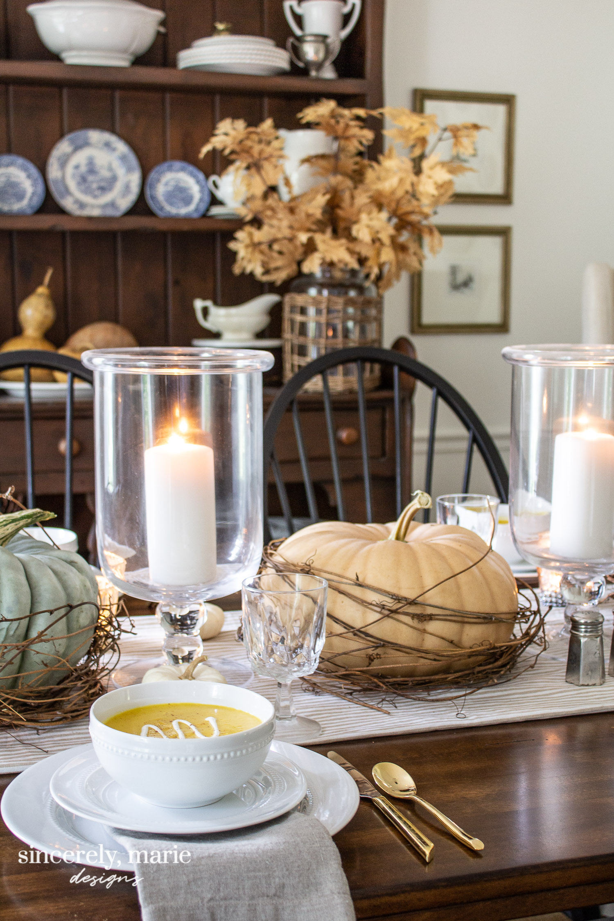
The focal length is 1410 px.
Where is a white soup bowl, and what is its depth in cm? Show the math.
Pixel: (181, 755)
Edges: (93, 742), (270, 744)
Apparent span = sqrt((270 - 93)**2 + (744 - 742)**2) = 177 px
Actual span ~ 14.1 cm
Depth = focal length * actual span / apparent span = 1410 * 14.1 / 177 = 112.3 cm
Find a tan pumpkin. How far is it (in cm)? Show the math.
Pixel: (407, 577)
Edges: (276, 557), (513, 616)
Apparent span = sqrt((513 - 276)**2 + (616 - 557)**2) = 244 px
Actual span ~ 25.8 cm
Depth = focal length * actual span / apparent span = 1410 * 25.8 / 244 = 149.1 cm
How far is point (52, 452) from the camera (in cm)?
307.4
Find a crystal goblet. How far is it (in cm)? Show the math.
Pixel: (285, 639)
Edges: (282, 573), (293, 741)
Apparent span = sqrt((293 - 282)**2 + (741 - 573)**2) = 168 px
Actual span ~ 15.9 cm
Depth = focal length * actual span / apparent span = 1410 * 15.9 / 168 = 133.4 cm
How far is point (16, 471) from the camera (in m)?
3.053
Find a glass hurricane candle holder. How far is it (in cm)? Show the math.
Pixel: (179, 481)
Edges: (176, 663), (179, 348)
Apparent span = sqrt((179 - 176)**2 + (663 - 348)**2) = 315 px
Actual span ~ 31.8 cm
Depth = focal length * actual span / apparent span = 1410 * 31.8 / 315 = 142.3 cm
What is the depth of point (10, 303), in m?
3.420
